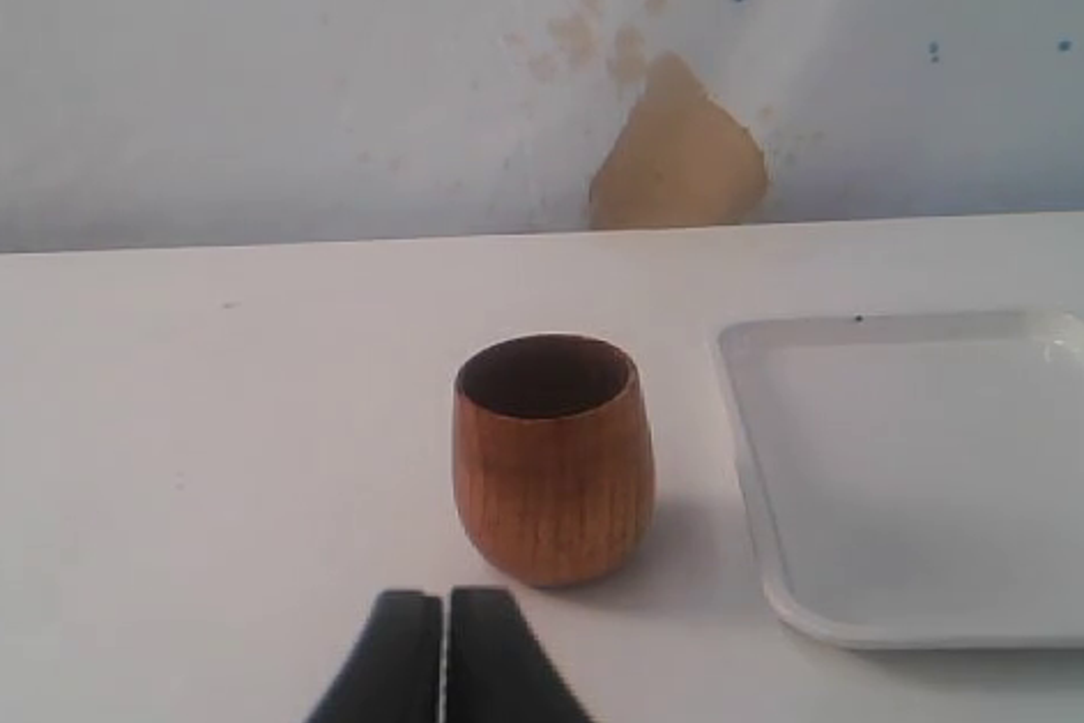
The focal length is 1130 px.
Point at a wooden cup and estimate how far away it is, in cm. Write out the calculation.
Pixel: (553, 459)
Edge pixels: (454, 461), (652, 461)
Apparent size = 652 − 454 = 198 px
Actual size ≈ 7.2 cm
Depth = focal length × actual size / apparent size = 1130 × 7.2 / 198 = 41.1 cm
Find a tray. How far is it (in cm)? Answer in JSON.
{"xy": [947, 473], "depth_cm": 45.6}
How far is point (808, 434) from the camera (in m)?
0.491
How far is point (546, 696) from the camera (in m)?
0.091
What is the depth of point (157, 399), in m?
0.593
